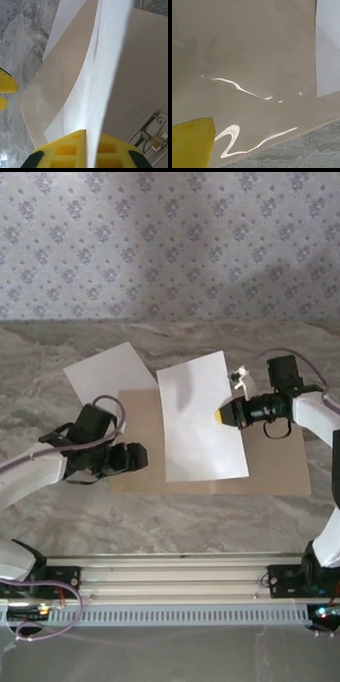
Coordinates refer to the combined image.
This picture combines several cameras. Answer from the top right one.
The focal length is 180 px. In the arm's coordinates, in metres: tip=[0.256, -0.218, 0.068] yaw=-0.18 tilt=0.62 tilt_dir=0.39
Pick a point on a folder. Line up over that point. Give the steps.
Folder: at (232, 39)
Going straight down, the gripper lands at: (241, 97)
Offset right in the image ≈ -0.007 m
Offset up in the image ≈ 0.043 m
Image right, in the arm's axes = (cos(yaw), sin(yaw)) = (cos(-0.18), sin(-0.18)) = (0.984, -0.179)
Image up, in the arm's axes = (-sin(yaw), cos(yaw)) = (0.179, 0.984)
Move = offset right × image right + offset up × image up = -0.007 × (0.984, -0.179) + 0.043 × (0.179, 0.984) = (0.001, 0.044) m
Goal = tip + move = (0.256, -0.218) + (0.001, 0.044) = (0.257, -0.174) m
Distance to move = √(0.001² + 0.044²) = 0.044 m
Already lined up (within 0.02 m)? 0.044 ≥ 0.02, so no
